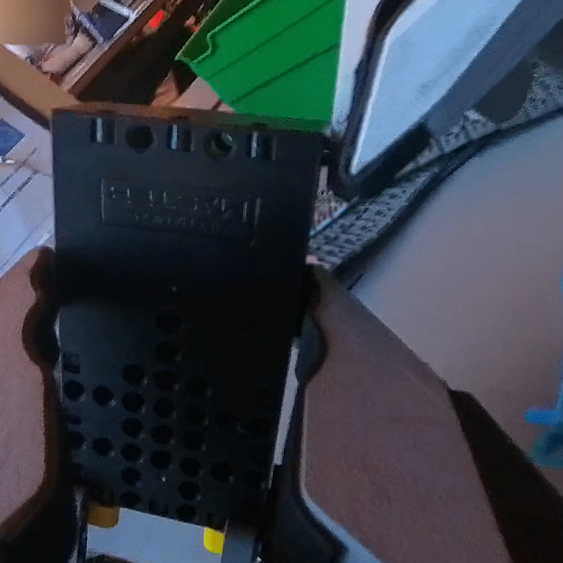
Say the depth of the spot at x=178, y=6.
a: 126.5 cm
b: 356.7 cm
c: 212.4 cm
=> c
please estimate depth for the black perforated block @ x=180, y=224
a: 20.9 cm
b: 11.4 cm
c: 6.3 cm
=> b
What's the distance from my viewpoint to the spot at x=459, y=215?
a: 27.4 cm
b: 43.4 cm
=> a
